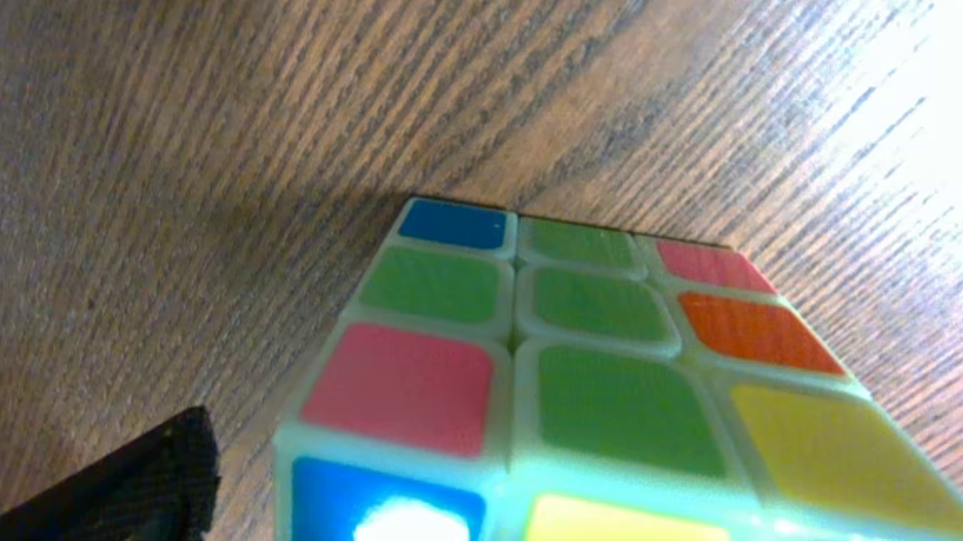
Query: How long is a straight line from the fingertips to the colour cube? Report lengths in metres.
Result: 0.050
